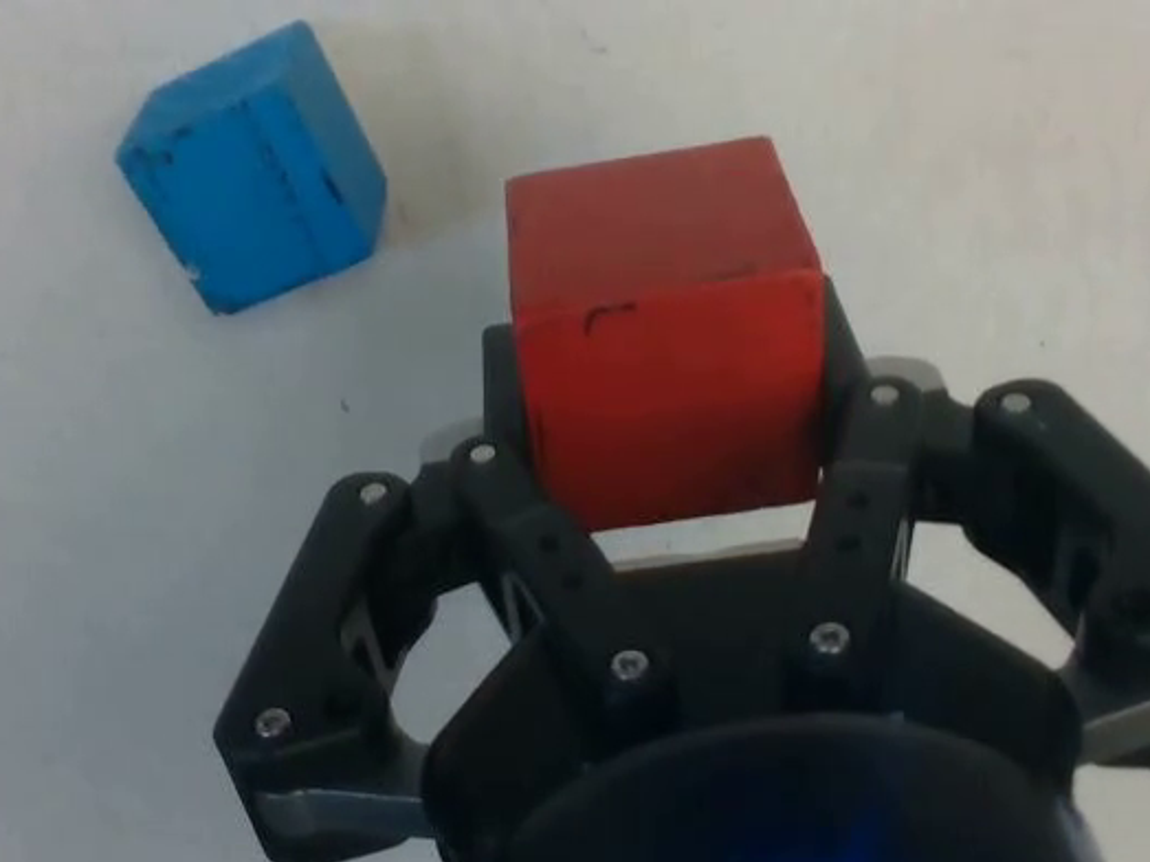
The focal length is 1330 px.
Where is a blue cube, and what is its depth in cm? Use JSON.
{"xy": [253, 170], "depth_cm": 33.6}
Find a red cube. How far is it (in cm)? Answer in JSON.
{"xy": [667, 333], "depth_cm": 18.8}
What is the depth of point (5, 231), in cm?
39.7
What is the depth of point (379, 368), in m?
0.428
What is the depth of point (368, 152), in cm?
37.6
